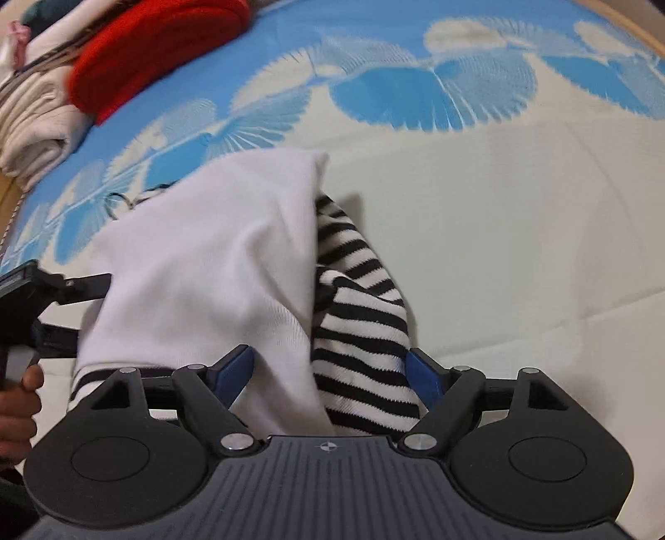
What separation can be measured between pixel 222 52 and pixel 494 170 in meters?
0.691

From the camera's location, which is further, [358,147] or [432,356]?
[358,147]

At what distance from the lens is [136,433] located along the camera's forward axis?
0.053 meters

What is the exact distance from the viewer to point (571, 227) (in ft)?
0.586

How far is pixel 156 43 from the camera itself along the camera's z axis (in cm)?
54.0

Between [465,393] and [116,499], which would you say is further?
[465,393]

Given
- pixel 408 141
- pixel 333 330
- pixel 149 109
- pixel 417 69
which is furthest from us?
pixel 149 109

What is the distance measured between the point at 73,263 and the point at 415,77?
562 mm

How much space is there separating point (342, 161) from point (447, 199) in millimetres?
105

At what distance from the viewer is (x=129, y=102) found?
26.31 inches

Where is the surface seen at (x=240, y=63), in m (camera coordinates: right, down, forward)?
(-0.171, -0.422, 0.488)

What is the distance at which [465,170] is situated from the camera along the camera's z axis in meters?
0.228

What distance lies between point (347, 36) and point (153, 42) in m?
0.539

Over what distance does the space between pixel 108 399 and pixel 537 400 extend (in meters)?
0.127

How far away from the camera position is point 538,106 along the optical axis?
0.231 metres

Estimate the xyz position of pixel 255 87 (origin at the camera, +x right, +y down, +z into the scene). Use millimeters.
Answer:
(-112, -297, 410)

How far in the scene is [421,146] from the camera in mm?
252

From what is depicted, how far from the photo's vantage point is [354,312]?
16.6cm

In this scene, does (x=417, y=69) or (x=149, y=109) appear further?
(x=149, y=109)

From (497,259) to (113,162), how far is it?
2.172 ft

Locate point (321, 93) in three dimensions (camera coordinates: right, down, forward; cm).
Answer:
(-0.7, -23.1, 34.1)

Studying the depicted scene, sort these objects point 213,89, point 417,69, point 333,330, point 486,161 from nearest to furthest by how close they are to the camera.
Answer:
point 333,330
point 486,161
point 417,69
point 213,89

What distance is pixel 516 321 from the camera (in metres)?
0.171
